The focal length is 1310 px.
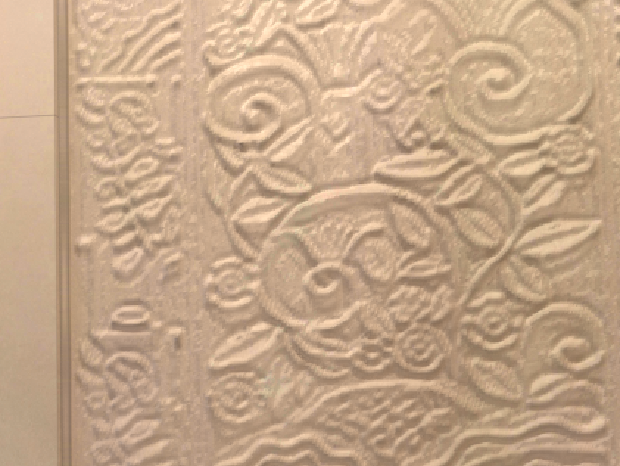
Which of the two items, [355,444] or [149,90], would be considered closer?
[355,444]

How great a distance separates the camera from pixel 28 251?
2073 millimetres

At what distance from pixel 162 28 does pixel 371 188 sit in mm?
423

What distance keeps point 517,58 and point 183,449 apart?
2.60ft

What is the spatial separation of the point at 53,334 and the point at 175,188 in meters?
0.30

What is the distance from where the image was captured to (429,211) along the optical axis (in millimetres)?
2005

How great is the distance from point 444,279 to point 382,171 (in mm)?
192

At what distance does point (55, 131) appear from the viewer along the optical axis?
2094 mm

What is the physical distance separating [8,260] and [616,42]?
1.00 metres

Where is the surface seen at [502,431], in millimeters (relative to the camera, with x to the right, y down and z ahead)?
(291, 298, 1941)

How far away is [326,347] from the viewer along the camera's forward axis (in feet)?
6.58

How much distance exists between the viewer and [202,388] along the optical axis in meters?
2.02

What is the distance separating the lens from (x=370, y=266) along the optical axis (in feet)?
6.59

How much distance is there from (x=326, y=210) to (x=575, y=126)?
0.40 metres

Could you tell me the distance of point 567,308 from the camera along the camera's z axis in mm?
1947

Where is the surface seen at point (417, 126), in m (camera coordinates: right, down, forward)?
(0.17, -0.16, 2.03)

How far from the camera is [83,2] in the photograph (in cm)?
214

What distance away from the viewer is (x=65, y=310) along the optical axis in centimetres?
207

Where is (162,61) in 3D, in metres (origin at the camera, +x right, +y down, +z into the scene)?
(-0.23, -0.27, 2.11)
